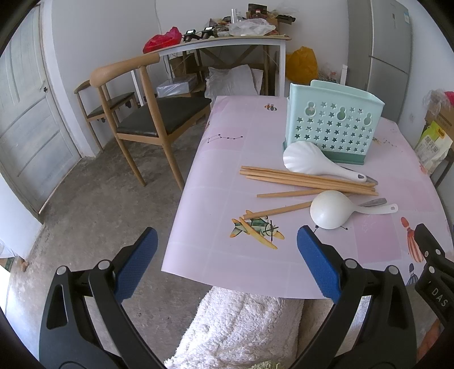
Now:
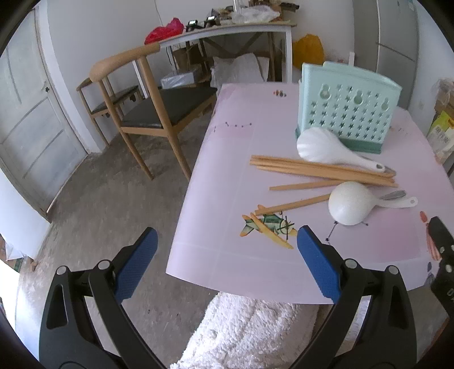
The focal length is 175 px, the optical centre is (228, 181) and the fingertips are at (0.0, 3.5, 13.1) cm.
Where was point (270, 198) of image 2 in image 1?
[257, 204]
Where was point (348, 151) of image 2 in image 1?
[330, 163]
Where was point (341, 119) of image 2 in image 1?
[325, 133]
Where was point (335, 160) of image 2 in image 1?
[318, 171]
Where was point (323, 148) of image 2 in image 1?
[307, 160]
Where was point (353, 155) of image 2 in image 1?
[335, 166]
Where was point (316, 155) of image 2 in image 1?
[300, 166]
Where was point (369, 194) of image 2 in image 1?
[349, 202]
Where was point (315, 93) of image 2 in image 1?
[301, 110]
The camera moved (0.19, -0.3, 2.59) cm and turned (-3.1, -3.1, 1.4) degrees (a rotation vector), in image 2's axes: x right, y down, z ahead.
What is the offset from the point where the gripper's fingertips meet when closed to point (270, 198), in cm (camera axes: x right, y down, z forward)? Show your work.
Match in image 1: (257, 204)
Lens distortion: small
With the camera's turn undone = (257, 204) rotated by (3.1, 3.1, -1.4) degrees = (267, 194)
Parallax in y = 194 − 198 = -4 px, too small to triangulate
Depth by eye ≈ 20.8 cm
Right of the camera ≈ 5.1 cm
Down from the camera ≈ 2.2 cm
From the fingertips = (right, down, depth) − fingertips = (5.1, 2.2, 20.8) − (0.0, 3.5, 13.1) = (5.1, -1.3, 7.7) cm
Would the fingertips close on that exact spot? no
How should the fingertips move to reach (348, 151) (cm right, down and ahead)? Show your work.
Match in image 1: (330, 163)
Lens distortion: too large to triangulate
Depth by eye ≈ 22.3 cm
Right of the camera ≈ 18.7 cm
Down from the camera ≈ -4.6 cm
From the fingertips = (right, down, depth) − fingertips = (18.7, -4.6, 22.3) − (0.0, 3.5, 13.1) = (18.7, -8.1, 9.2) cm
Would the fingertips close on that exact spot? no
